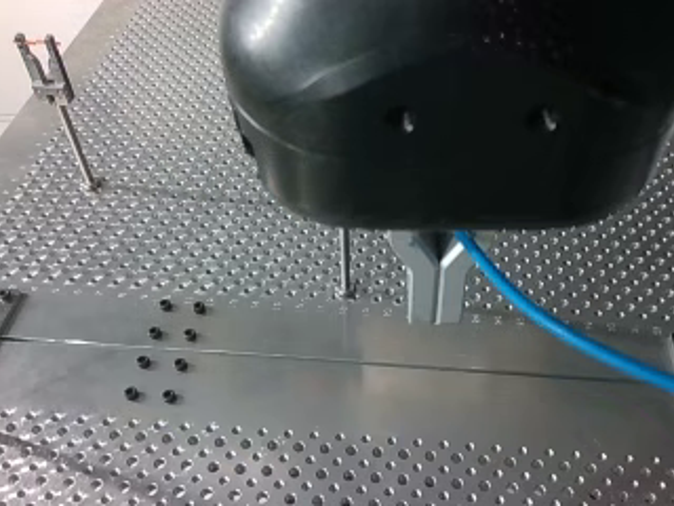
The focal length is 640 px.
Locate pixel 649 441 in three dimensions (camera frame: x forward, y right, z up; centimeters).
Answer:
(47.9, 24.2, -14.6)

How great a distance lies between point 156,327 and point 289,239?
153 mm

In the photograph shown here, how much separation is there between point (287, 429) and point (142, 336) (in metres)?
0.16

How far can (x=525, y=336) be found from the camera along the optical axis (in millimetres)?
551

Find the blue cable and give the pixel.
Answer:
(586,344)

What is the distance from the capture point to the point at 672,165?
0.71m

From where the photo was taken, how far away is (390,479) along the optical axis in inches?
18.34

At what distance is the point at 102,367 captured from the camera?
0.54 m

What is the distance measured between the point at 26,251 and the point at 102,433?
0.744ft

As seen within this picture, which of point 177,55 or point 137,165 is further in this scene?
point 177,55

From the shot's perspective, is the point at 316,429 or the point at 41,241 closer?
the point at 316,429

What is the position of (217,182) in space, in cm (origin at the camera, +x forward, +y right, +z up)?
(70.3, -12.7, 7.6)

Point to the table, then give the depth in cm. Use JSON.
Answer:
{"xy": [196, 222], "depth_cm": 66.1}

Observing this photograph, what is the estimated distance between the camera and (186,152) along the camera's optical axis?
2.423 feet

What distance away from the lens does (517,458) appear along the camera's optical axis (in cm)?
47.3

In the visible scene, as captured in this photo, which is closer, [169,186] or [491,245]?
[491,245]

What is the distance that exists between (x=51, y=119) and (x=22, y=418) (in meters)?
0.41

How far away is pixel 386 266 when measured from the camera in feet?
2.01

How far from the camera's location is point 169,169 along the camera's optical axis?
28.33 inches
